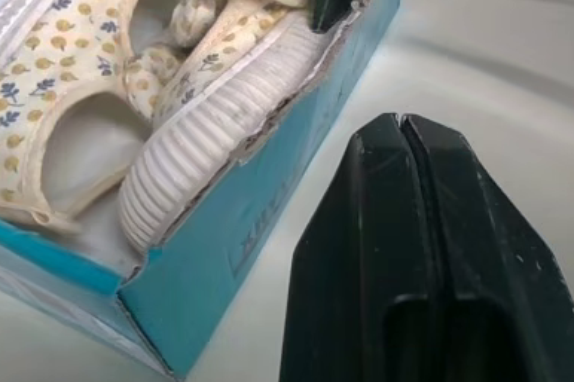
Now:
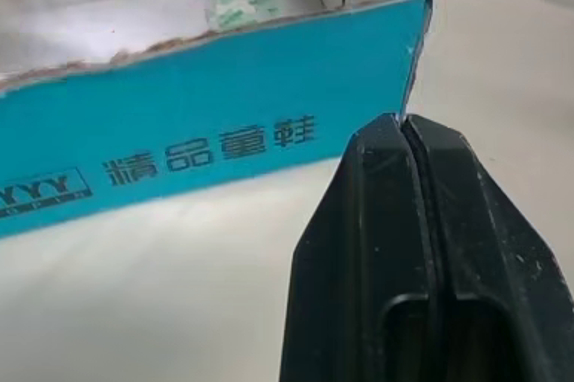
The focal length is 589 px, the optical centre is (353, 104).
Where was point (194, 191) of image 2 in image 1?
hidden
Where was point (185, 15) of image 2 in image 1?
out of view
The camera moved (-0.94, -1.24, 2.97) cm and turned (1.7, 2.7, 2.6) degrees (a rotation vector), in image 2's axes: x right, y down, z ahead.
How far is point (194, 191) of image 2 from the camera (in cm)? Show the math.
In image 1: hidden, so can't triangulate
Depth by eye: about 23.3 cm
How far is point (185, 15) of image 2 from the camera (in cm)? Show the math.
In image 1: out of view, so can't triangulate
Depth by eye: about 28.8 cm
